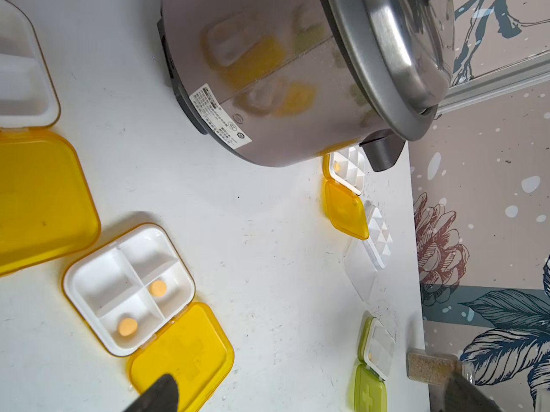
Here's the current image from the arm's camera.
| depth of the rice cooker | 0.162 m. |
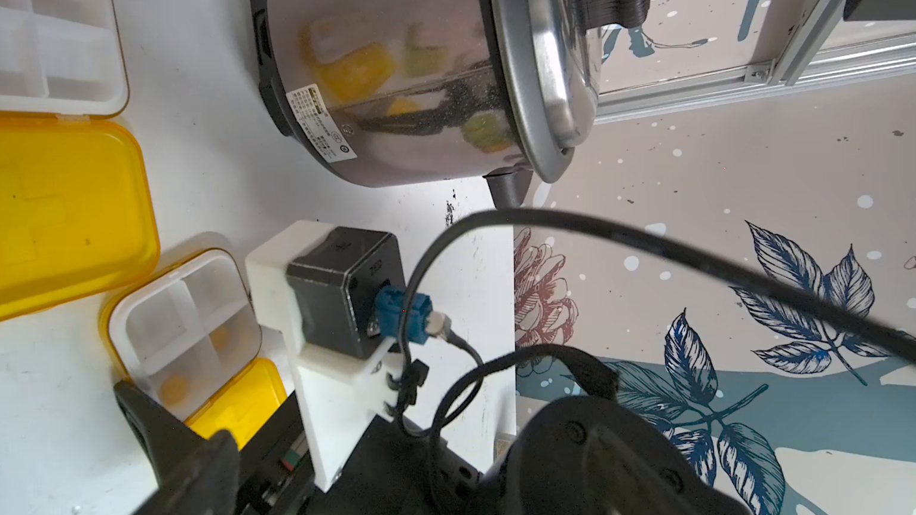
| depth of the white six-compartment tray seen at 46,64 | 0.160 m. |
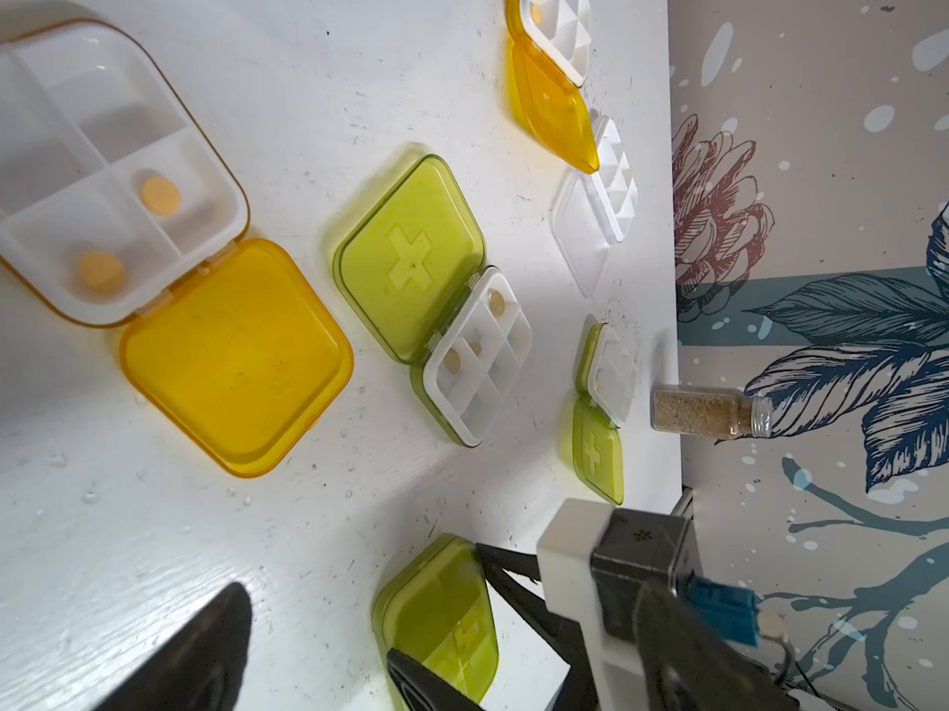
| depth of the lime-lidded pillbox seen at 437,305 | 0.248 m. |
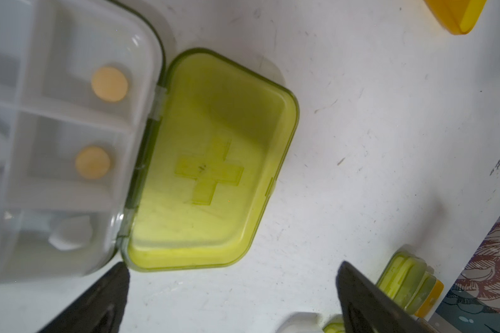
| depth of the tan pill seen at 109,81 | 0.080 m. |
